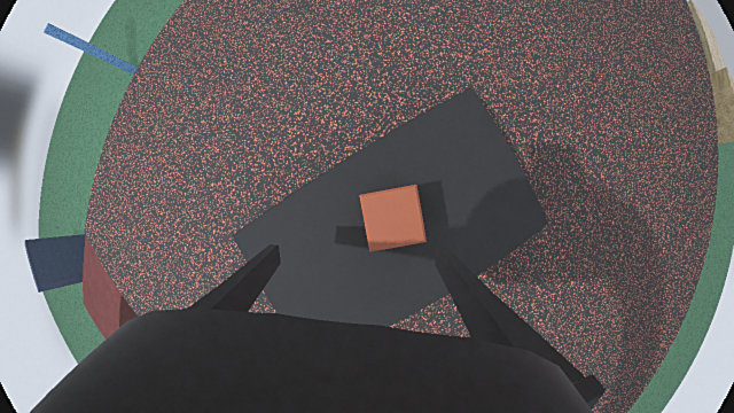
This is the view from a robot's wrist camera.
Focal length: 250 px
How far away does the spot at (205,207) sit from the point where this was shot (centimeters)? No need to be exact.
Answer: 20 cm
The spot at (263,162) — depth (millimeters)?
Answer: 197 mm
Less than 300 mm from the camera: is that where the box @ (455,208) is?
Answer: yes
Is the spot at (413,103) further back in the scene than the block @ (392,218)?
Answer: yes
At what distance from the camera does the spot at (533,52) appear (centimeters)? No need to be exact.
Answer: 17 cm
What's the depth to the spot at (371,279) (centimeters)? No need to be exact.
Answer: 16 cm
